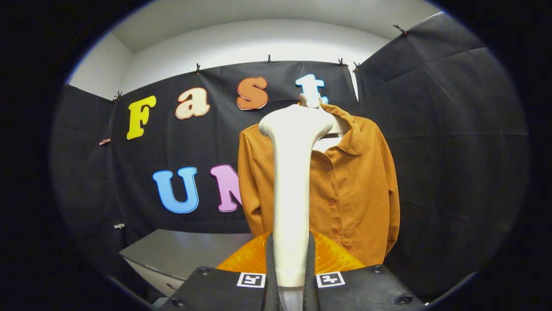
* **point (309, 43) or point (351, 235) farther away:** point (309, 43)
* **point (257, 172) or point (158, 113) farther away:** point (158, 113)
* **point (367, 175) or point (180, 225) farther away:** point (180, 225)
